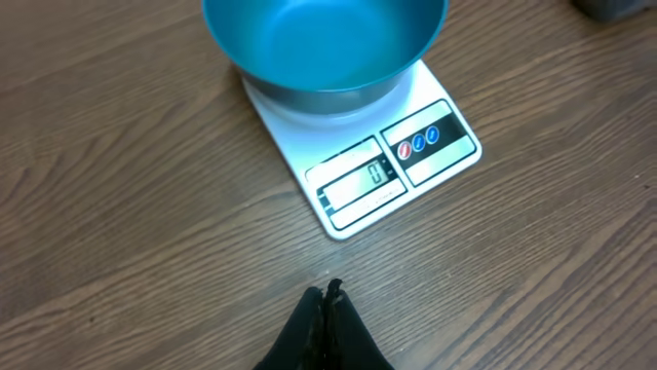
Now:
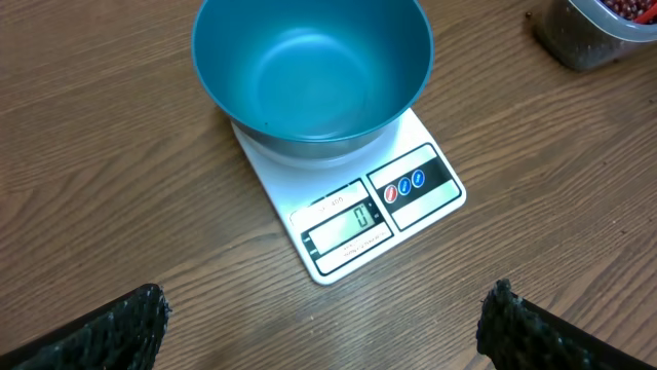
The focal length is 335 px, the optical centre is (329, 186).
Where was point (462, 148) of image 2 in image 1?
[477, 105]
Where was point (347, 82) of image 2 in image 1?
[359, 39]
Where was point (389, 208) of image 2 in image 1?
[403, 164]
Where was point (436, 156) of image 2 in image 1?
[451, 112]
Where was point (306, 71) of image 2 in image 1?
[317, 28]
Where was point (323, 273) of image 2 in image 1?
[338, 229]
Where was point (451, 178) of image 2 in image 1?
[466, 134]
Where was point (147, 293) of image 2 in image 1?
on the gripper
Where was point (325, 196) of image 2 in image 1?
[339, 153]
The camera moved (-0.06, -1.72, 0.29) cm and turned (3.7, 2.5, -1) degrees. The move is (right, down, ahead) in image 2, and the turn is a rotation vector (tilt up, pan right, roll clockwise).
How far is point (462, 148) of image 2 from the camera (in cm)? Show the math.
Same point in image 1: (477, 105)
Lens distortion: small
Corrected for the turn = (477, 105) rotated by (-3.7, -2.5, 1) degrees = (459, 131)
Disparity in y = 131 - 148 = -17 px
Pixels from centre = 131 - 186 = -55 px
Depth = (focal length · move down - pixels from centre · move ahead) / disparity = (335 · (-1.72) - (-55) · 0.29) / (-17) = (-576.2 - (-15.95)) / (-17) = -560.25 / (-17) = 33.0 cm
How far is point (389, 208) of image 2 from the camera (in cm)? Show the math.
Same point in image 1: (403, 164)
Lens distortion: small
Corrected for the turn = (403, 164) rotated by (-3.7, -2.5, 1) degrees = (388, 187)
Disparity in y = 187 - 208 = -21 px
Pixels from centre = 187 - 186 = 1 px
Depth = (focal length · move down - pixels from centre · move ahead) / disparity = (335 · (-1.72) - 1 · 0.29) / (-21) = (-576.2 - 0.29) / (-21) = -576.49 / (-21) = 27.5 cm
